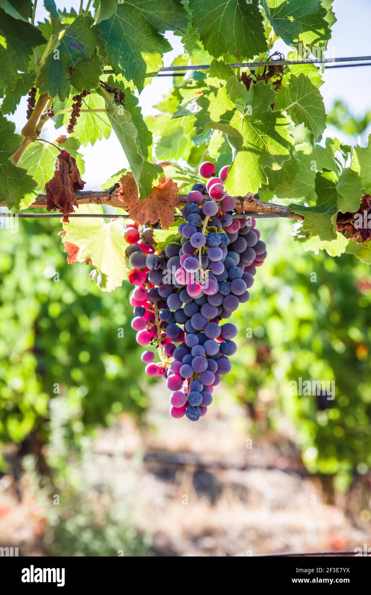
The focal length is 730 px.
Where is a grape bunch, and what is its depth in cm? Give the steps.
Location: (192, 292)
Edge pixels: (174, 417), (212, 163)
Apparent size = sqrt((212 - 174)^2 + (417 - 163)^2) = 257 px
Real size ≈ 22.8 cm
Distance from the camera = focal length * real size / apparent size = 730 * 22.8 / 257 = 64.8 cm
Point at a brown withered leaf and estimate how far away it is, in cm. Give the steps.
Location: (64, 185)
Edge pixels: (65, 221), (68, 153)
Apparent size = sqrt((68 - 65)^2 + (221 - 153)^2) = 68 px
Real size ≈ 5.8 cm
Distance from the camera = focal length * real size / apparent size = 730 * 5.8 / 68 = 62.3 cm
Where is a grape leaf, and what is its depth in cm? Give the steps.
Location: (246, 131)
Edge pixels: (228, 78), (265, 183)
Apparent size = sqrt((265 - 228)^2 + (183 - 78)^2) = 111 px
Real size ≈ 9.1 cm
Distance from the camera = focal length * real size / apparent size = 730 * 9.1 / 111 = 59.8 cm
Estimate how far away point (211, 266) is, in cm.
62.9
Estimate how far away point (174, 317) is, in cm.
67.1
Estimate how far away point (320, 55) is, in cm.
65.8
